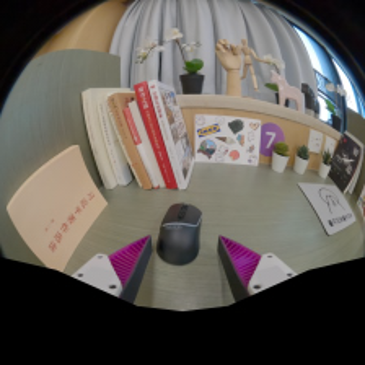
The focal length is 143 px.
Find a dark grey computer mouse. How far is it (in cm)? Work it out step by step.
Pixel: (178, 231)
Edge pixels: (157, 232), (200, 236)
Apparent size = sqrt((200 - 157)**2 + (236 - 232)**2) = 43 px
Physical size ~ 6.0 cm
Distance = focal length * physical size / apparent size = 143 * 6.0 / 43 = 20.0 cm
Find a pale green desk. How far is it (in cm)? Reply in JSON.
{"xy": [244, 204], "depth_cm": 27.0}
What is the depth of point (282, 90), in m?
0.342
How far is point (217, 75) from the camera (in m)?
0.568
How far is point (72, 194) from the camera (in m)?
0.200
